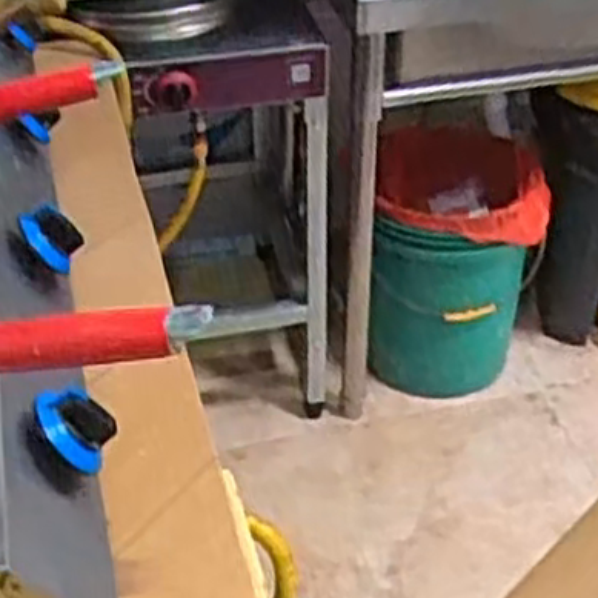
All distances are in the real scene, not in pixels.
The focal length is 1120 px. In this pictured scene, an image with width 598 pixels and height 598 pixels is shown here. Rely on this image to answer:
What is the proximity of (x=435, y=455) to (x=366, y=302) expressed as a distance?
10.71 inches

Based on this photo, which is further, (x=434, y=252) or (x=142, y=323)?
(x=434, y=252)

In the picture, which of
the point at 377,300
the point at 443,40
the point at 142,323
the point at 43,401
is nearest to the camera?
the point at 142,323

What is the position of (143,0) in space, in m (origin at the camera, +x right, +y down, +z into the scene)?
(-0.221, -0.425, 1.574)

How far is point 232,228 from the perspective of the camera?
217.6 centimetres

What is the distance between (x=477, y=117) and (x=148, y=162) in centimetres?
61.5

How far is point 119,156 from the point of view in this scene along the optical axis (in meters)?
1.18

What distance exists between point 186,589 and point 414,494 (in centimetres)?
110.9

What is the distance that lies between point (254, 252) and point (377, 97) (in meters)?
0.74

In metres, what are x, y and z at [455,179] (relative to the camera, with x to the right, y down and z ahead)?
(0.278, -0.213, 1.991)

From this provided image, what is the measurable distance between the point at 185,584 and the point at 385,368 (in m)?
1.24

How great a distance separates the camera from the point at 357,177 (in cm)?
167.9

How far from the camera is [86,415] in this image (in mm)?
680

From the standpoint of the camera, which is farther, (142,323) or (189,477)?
(189,477)

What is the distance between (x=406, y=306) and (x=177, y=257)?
530 millimetres

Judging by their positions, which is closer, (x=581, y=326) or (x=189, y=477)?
(x=189, y=477)

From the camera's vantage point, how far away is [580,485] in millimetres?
1764

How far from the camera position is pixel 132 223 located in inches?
48.56

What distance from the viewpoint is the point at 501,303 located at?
1865 millimetres

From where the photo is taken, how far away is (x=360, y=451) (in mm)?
1834

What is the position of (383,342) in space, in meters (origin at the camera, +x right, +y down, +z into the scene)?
(0.141, 0.072, 1.892)

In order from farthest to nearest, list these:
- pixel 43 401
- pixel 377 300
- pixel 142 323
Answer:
pixel 377 300 → pixel 43 401 → pixel 142 323

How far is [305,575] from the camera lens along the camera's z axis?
1625 millimetres
